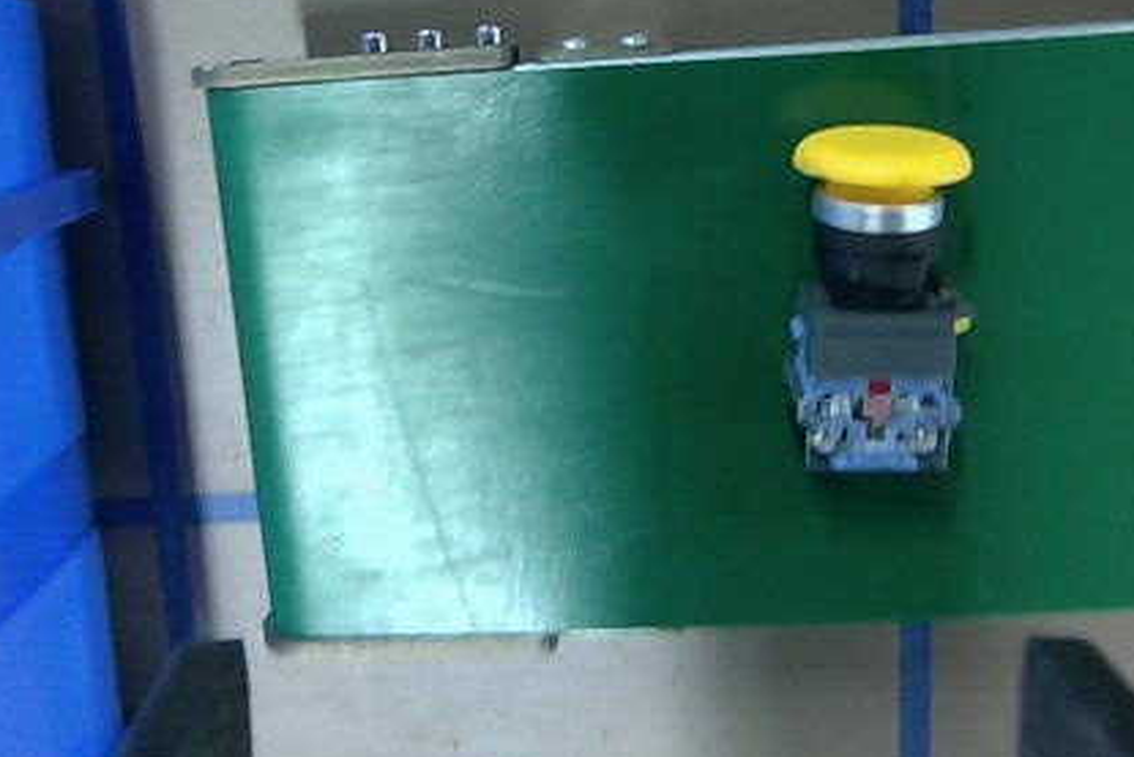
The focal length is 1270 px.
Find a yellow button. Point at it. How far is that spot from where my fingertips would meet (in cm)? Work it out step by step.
Where the fingertips would meet: at (646, 664), depth ~ 16.0 cm
Yellow button: at (864, 162), depth ~ 29.7 cm
Forward = object depth - fingertip depth = 29.7 - 16.0 = 13.7 cm
Right of the fingertips ~ 6.2 cm
Down from the fingertips ~ -6.9 cm
Straight-line distance = sqrt(forward**2 + right**2 + down**2) = sqrt(13.7**2 + 6.2**2 + (-6.9)**2) = 16.5 cm
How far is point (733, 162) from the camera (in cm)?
31.2
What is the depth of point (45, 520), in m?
0.374
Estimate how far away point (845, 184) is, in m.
0.302
